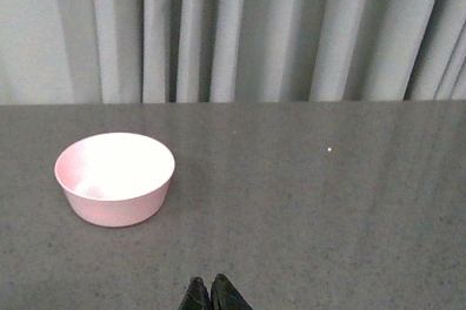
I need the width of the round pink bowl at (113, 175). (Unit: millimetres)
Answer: Approximately 114 mm.
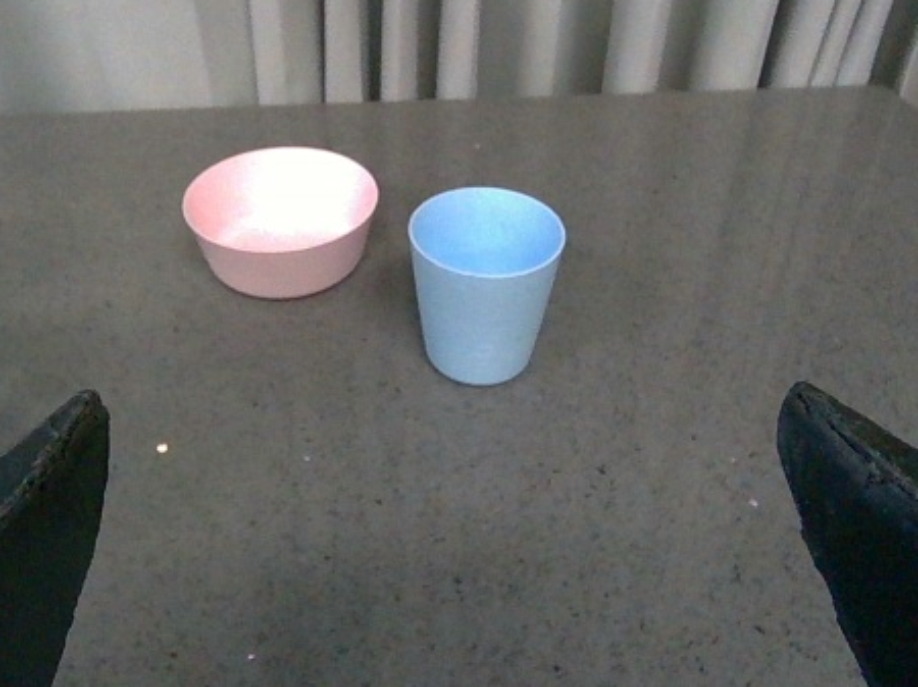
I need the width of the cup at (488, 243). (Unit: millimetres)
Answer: Approximately 66 mm.
